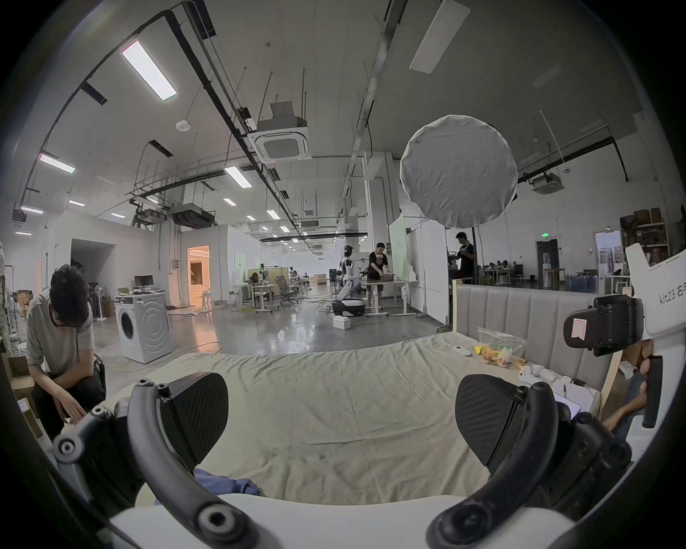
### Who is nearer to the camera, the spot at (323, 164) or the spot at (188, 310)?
spot at (188, 310)

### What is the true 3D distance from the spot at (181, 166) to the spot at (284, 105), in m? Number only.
4.26

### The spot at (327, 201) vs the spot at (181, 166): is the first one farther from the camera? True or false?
true

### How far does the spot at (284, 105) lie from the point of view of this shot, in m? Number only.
3.68

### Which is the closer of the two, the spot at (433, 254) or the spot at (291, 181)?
spot at (433, 254)

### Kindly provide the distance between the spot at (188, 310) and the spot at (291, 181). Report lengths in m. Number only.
6.03

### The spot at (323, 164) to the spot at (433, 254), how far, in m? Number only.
5.39

